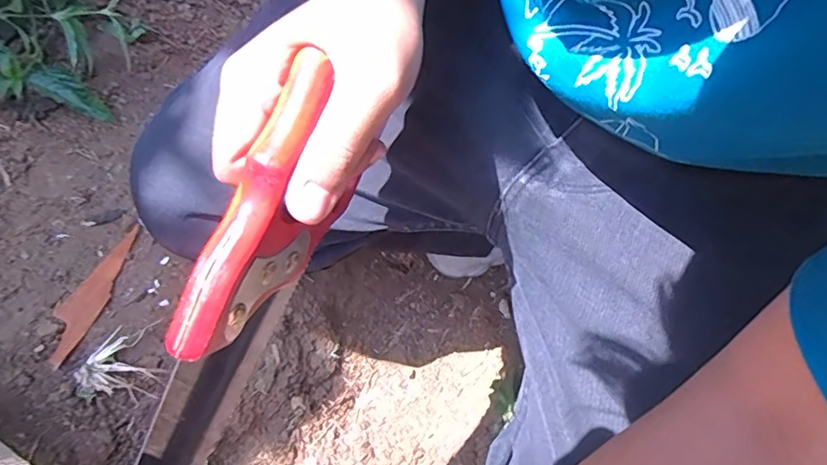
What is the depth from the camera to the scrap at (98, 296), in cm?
48.0
